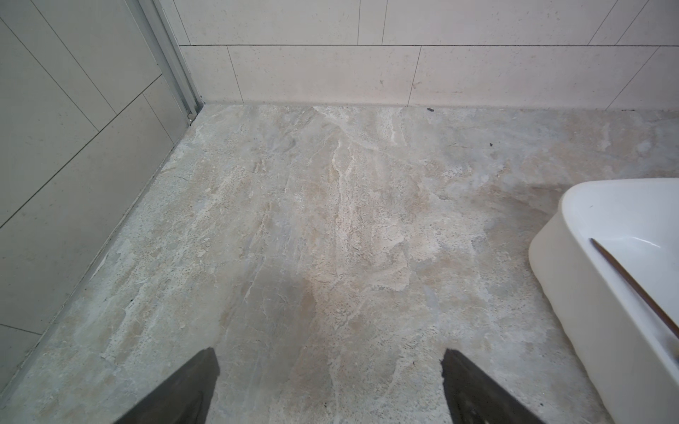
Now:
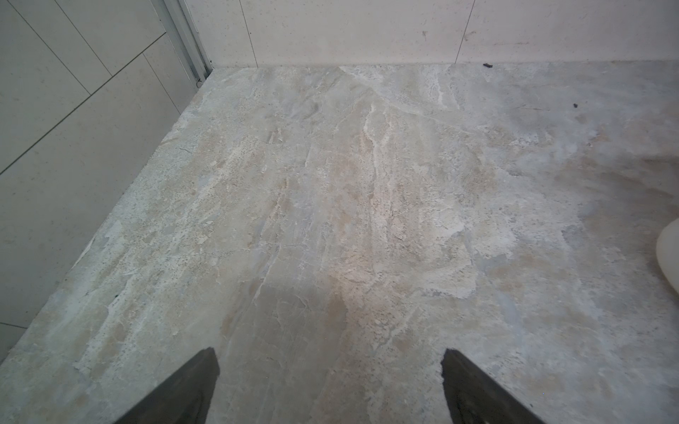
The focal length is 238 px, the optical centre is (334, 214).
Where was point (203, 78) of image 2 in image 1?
[194, 112]
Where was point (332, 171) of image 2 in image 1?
[306, 196]
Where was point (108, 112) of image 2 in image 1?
[113, 145]
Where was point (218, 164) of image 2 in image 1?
[211, 191]
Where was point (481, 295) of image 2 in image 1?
[412, 288]
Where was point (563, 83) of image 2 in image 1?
[485, 126]
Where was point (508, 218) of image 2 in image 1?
[435, 232]
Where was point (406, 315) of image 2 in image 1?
[359, 304]
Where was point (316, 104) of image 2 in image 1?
[294, 139]
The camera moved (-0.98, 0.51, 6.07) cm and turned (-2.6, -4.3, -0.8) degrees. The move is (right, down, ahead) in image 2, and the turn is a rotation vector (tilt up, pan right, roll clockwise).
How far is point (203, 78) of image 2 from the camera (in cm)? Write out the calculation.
Same point in image 1: (194, 112)
Lens distortion: small, but non-square pixels can throw off triangulation
Depth ~ 37.6 cm
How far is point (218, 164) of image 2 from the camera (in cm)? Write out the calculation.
Same point in image 1: (211, 191)
Lens distortion: small
With the camera's turn undone = (211, 191) rotated by (2.6, 4.3, 0.8) degrees = (233, 179)
Disparity in x = 233 - 218 = 15 px
Pixels from centre = 233 - 334 = -101 px
Depth = (focal length * move right - pixels from centre * move ahead) / disparity = (238 * (-0.98) - (-101) * 6.07) / 15 = (-233.24 - (-613.07)) / 15 = 379.83 / 15 = 25.3 cm
